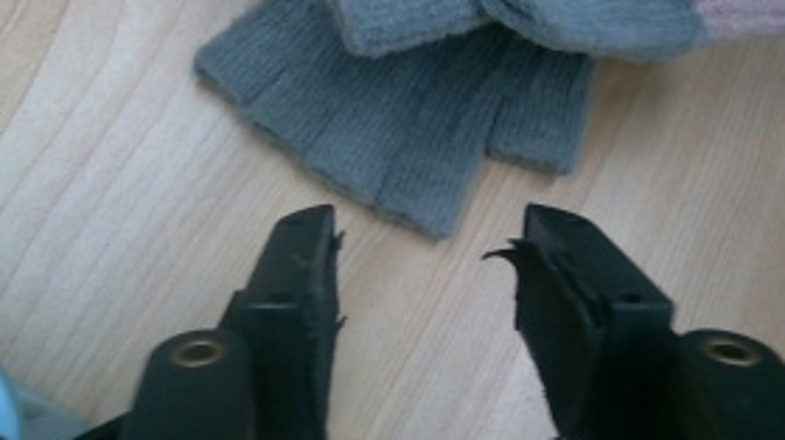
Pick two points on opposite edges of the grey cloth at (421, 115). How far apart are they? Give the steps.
Actual size ~ 12.0 cm
Opposite edges: (207, 42), (570, 167)
Size in pixels = sqrt((570 - 207)**2 + (167 - 42)**2) = 384 px
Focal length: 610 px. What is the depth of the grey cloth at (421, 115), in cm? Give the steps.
Distance = focal length * actual size / size in pixels = 610 * 12.0 / 384 = 19.1 cm
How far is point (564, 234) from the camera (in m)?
0.10
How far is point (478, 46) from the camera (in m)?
0.20
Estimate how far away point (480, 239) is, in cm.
18.7
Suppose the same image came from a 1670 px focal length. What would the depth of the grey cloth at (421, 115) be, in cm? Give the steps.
Distance = focal length * actual size / size in pixels = 1670 * 12.0 / 384 = 52.2 cm
